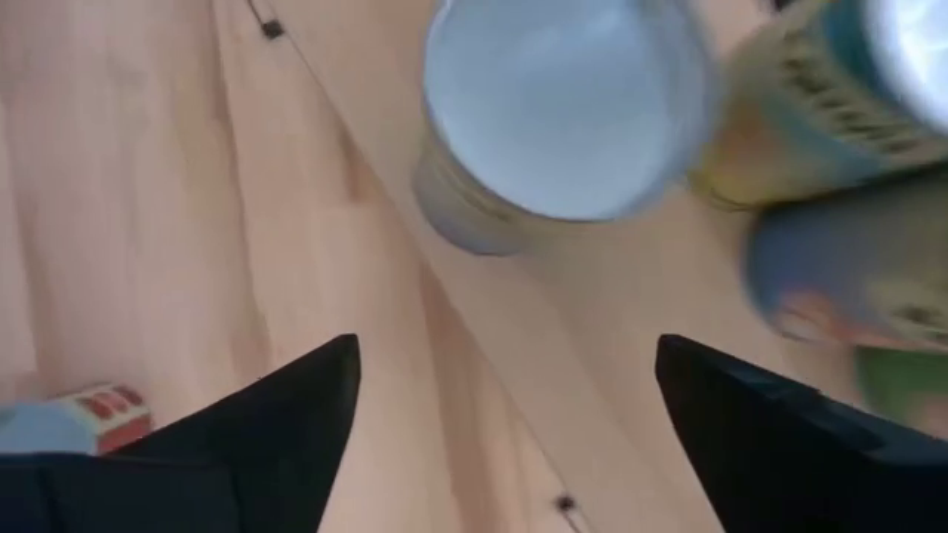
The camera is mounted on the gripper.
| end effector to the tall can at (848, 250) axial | 0.063 m |
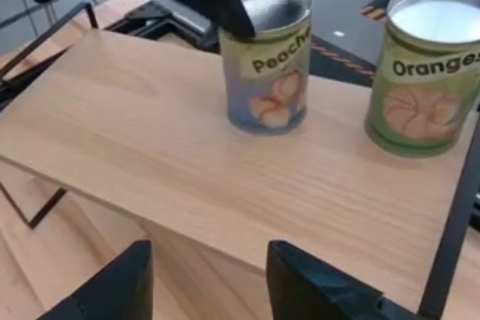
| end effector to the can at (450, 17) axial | 0.195 m |
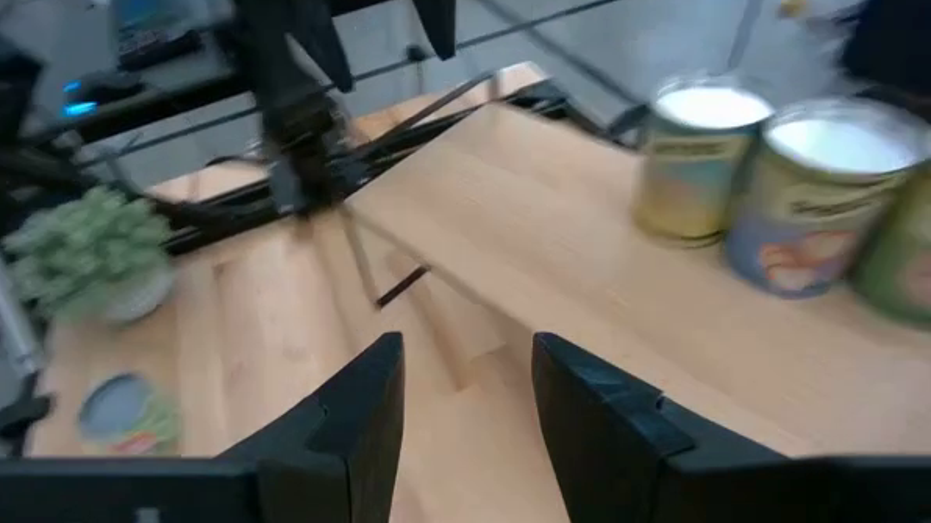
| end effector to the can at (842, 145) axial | 0.173 m |
